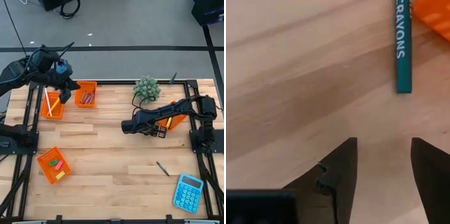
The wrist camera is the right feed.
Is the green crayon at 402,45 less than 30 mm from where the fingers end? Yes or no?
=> No
